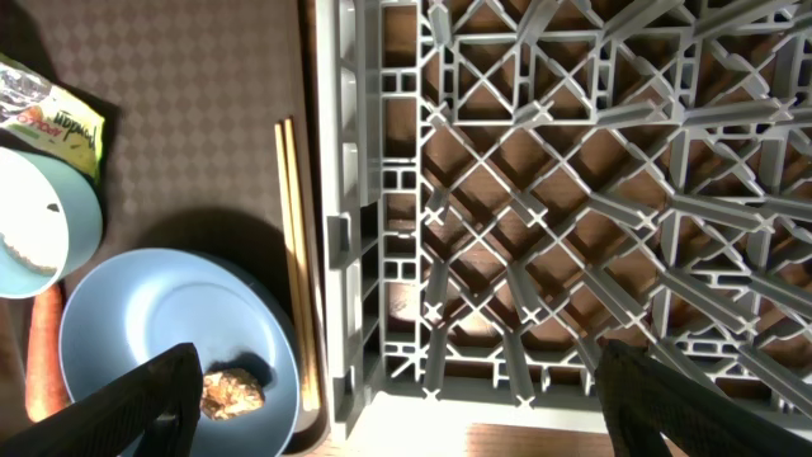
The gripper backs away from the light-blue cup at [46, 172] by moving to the right.
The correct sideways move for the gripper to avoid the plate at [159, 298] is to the right.
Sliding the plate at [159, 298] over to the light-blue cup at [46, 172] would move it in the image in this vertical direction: up.
